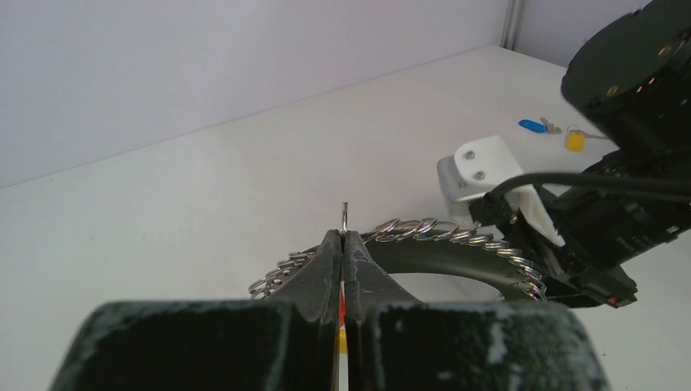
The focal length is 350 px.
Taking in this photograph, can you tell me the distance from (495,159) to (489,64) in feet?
2.285

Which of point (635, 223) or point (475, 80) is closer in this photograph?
point (635, 223)

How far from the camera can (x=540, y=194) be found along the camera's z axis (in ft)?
0.762

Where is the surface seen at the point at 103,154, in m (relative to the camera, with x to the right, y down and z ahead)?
(-0.425, -0.076, 0.605)

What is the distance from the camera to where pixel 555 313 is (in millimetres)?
33

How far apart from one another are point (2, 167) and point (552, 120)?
2.938 ft

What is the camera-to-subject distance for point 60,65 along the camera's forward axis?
20.12 inches

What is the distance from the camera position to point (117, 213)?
0.489 m

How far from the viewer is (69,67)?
1.694ft

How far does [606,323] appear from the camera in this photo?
12.45 inches

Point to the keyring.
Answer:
(456, 235)

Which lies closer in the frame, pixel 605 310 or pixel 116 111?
pixel 605 310

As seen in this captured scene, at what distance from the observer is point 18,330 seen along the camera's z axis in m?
0.357

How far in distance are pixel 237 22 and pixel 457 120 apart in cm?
41.3

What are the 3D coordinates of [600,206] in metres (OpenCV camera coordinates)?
(0.152, 0.005, 0.209)

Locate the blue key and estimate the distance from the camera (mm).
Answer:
(534,125), 579 mm

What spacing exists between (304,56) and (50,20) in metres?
0.382

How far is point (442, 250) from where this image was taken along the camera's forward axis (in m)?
0.161

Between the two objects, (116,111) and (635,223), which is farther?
(116,111)
